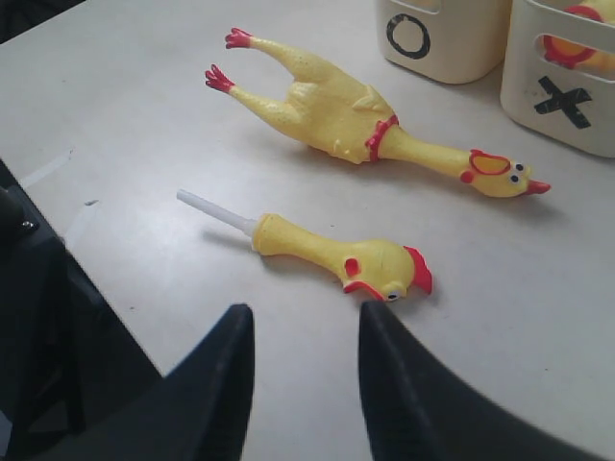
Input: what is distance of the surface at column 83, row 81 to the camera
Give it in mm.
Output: ~704 mm
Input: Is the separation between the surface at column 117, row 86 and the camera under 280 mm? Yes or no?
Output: No
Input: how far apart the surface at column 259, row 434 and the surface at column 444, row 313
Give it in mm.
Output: ~177 mm
